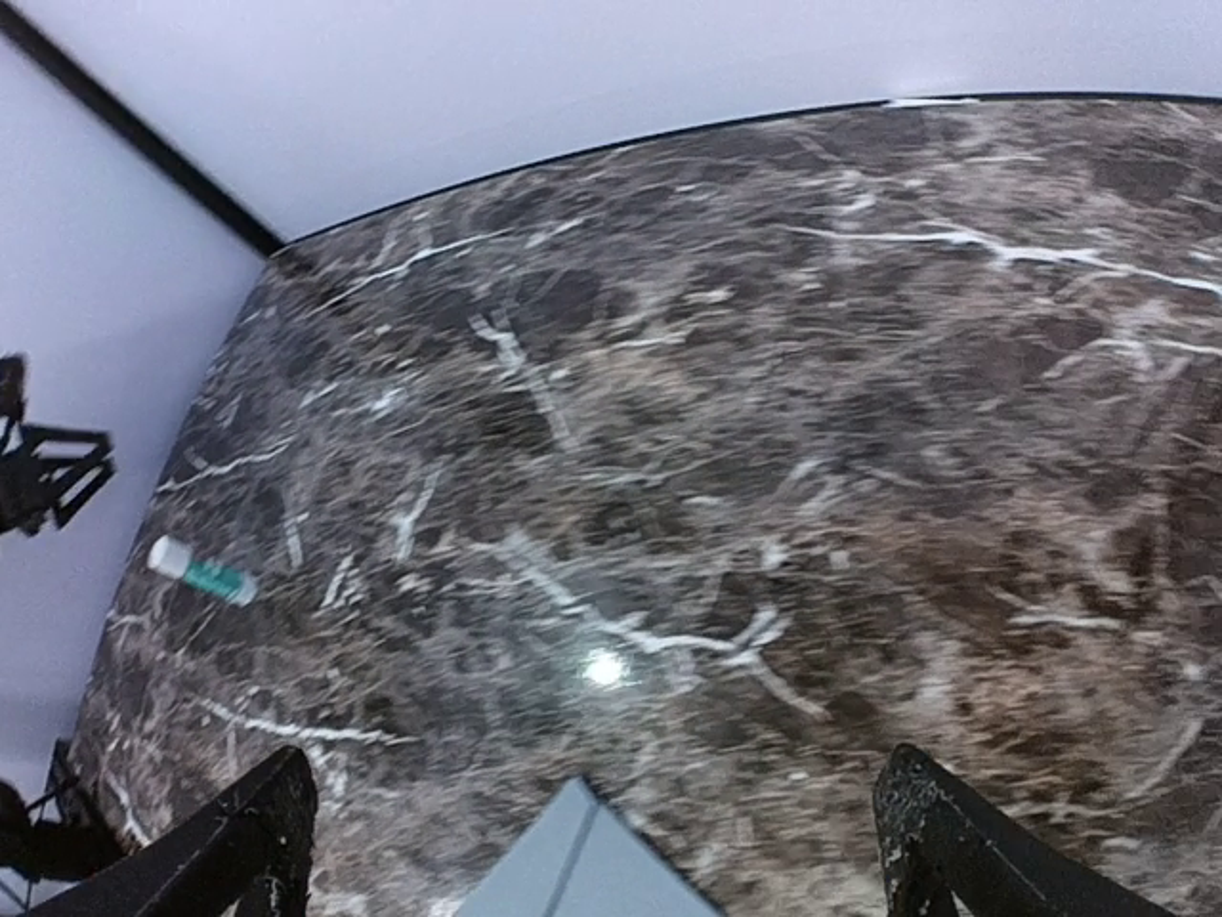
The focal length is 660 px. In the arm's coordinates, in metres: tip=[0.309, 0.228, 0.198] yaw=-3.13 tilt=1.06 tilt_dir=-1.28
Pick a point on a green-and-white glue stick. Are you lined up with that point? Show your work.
Green-and-white glue stick: at (172, 558)
Going straight down, the gripper lands at: (798, 795)
Gap right in the image ≈ -0.401 m
Gap up in the image ≈ 0.145 m
Image right, in the arm's axes = (cos(yaw), sin(yaw)) = (cos(-3.13), sin(-3.13)) = (-1.000, -0.012)
Image up, in the arm's axes = (-sin(yaw), cos(yaw)) = (0.012, -1.000)
Move = gap right × image right + gap up × image up = -0.401 × (-1.000, -0.012) + 0.145 × (0.012, -1.000) = (0.403, -0.140) m
New position = tip + move = (0.309, 0.228) + (0.403, -0.140) = (0.712, 0.088) m
Length of the move = √(0.403² + (-0.140)²) = 0.427 m
Lined up (within 0.02 m)? 0.427 ≥ 0.02, so no
